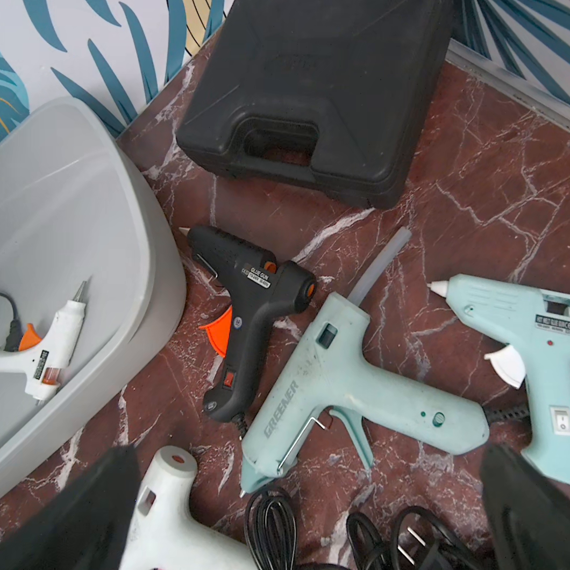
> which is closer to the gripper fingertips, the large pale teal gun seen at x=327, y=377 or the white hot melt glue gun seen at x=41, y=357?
The large pale teal gun.
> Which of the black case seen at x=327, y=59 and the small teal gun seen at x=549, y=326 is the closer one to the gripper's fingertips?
The small teal gun.
